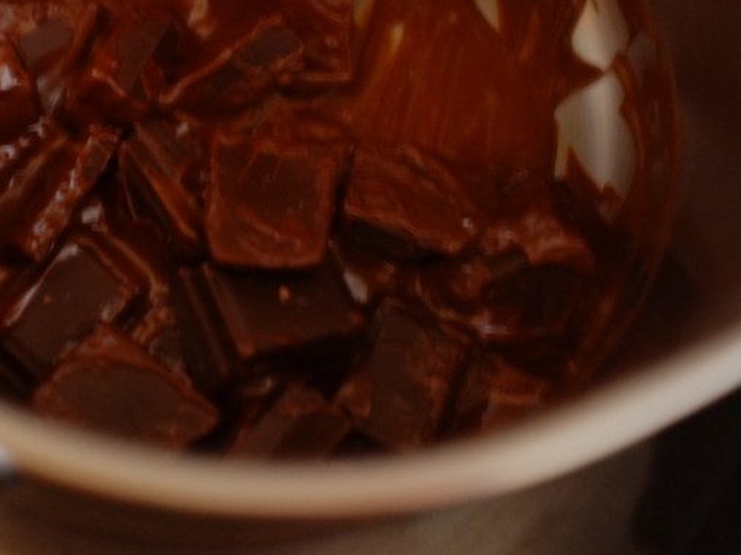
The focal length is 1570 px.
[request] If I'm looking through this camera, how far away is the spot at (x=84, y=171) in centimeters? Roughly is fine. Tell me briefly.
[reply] Depth: 24 centimetres.
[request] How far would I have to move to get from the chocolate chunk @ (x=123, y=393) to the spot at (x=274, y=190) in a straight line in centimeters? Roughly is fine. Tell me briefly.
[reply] Roughly 4 centimetres in a straight line.
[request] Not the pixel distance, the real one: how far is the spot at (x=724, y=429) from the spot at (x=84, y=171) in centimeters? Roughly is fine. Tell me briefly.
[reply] roughly 10 centimetres
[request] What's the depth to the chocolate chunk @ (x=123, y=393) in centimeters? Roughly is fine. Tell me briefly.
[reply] It's roughly 21 centimetres from the lens.
